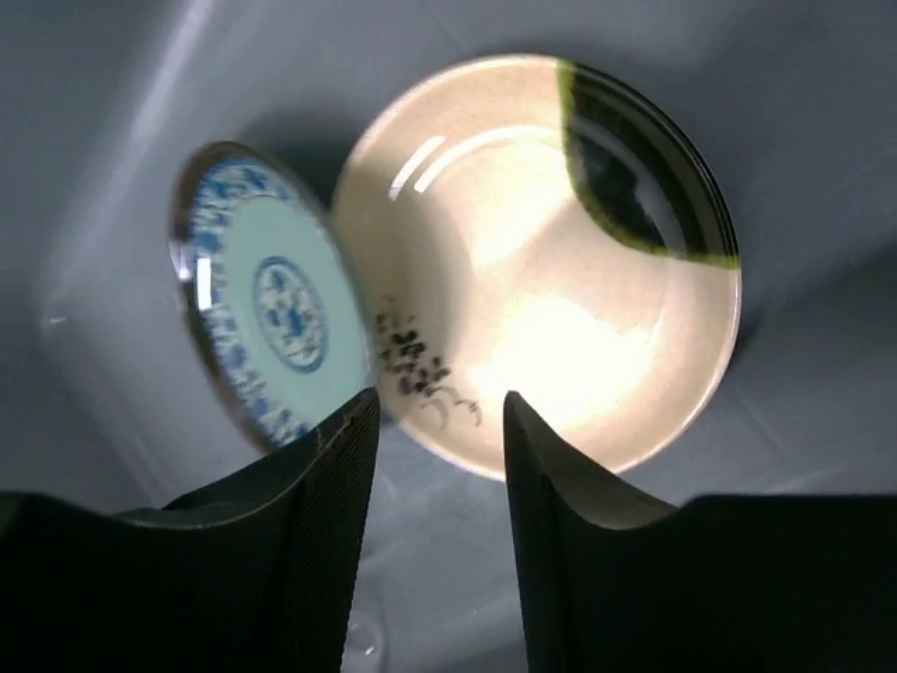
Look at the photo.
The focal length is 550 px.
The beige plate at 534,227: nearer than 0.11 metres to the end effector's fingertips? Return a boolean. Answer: True
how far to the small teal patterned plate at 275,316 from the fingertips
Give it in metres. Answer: 0.128
